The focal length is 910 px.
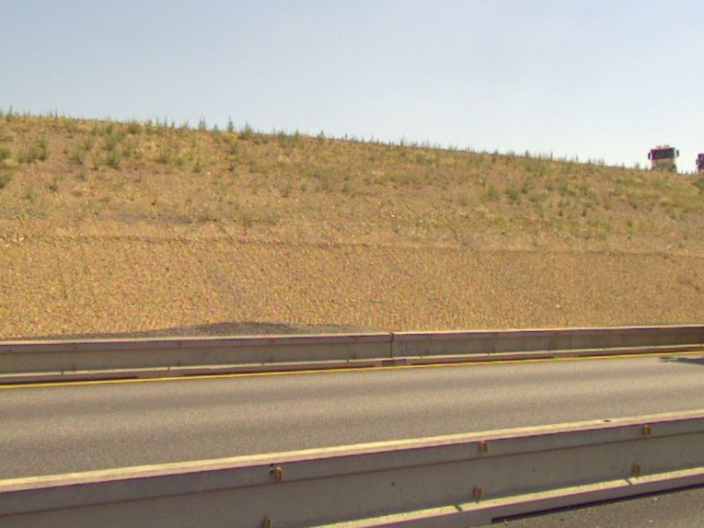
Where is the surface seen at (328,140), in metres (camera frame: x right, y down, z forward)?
(-1.74, -8.75, 67.03)

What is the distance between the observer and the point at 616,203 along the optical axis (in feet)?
256

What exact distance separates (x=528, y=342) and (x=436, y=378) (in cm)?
503

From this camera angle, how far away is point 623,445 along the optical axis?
256 inches

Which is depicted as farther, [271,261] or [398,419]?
[271,261]

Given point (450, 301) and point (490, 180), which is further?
point (490, 180)

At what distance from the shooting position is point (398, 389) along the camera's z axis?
35.3ft

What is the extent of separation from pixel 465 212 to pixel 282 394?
181 ft

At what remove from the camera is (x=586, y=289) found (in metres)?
54.2

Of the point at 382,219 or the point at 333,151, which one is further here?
the point at 333,151

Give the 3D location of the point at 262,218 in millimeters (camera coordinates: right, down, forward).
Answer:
(-4680, -2318, 47327)

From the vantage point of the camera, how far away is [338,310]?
41.6m

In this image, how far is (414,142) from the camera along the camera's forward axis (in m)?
73.7

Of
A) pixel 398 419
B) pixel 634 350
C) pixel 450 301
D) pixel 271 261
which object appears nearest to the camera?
pixel 398 419

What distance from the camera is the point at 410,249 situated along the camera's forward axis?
50490 millimetres

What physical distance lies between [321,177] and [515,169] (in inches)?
888

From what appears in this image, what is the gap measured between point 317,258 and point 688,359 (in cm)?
3063

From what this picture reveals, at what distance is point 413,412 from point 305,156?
54.0m

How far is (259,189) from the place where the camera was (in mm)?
55552

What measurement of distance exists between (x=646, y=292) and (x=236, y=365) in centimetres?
4842

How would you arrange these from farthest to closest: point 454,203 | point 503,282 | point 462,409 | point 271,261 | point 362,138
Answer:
1. point 362,138
2. point 454,203
3. point 503,282
4. point 271,261
5. point 462,409

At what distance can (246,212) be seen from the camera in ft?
153

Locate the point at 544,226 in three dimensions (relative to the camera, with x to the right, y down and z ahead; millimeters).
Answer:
(12347, -2320, 60939)
